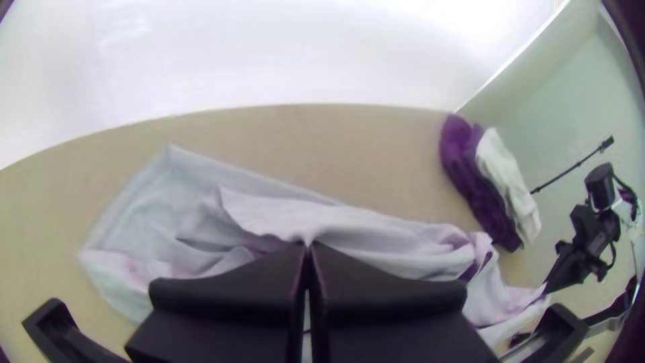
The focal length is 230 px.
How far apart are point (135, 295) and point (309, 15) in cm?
44.7

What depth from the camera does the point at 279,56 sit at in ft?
1.22

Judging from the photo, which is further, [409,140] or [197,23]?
[409,140]

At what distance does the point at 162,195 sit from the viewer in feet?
0.70

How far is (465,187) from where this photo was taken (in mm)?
376

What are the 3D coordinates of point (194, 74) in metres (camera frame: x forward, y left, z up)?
(0.334, 0.193, 0.192)

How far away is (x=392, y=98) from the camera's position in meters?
0.62

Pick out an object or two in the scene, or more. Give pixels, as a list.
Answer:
- t-shirt (376,229)

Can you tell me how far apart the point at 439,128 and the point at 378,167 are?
0.886 feet

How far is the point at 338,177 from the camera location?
0.30 m

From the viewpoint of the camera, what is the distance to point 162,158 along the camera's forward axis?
0.753ft

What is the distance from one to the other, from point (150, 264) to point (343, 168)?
263 millimetres

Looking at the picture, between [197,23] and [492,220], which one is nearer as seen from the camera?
[197,23]

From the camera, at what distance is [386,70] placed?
1.626 feet

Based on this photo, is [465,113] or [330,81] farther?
[465,113]

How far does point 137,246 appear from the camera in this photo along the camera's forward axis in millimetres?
182

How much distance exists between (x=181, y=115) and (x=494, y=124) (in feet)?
3.61

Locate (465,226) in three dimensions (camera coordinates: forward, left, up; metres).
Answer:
(0.366, -0.306, -0.077)
